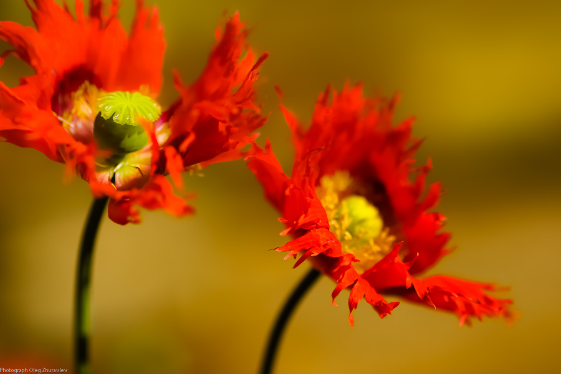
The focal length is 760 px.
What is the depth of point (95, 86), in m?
0.23
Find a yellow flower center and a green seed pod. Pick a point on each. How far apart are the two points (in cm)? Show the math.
Yellow flower center: at (115, 131), depth: about 21.2 cm
Green seed pod: at (118, 136), depth: about 21.3 cm
Offset in the image plane: about 0.1 cm
Depth offset = 21.3 - 21.2 = 0.1 cm
Distance = sqrt(offset in the image plane^2 + depth offset^2) = sqrt(0.1^2 + 0.1^2) = 0.1 cm
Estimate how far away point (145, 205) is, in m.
0.19
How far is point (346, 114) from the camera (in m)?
0.24
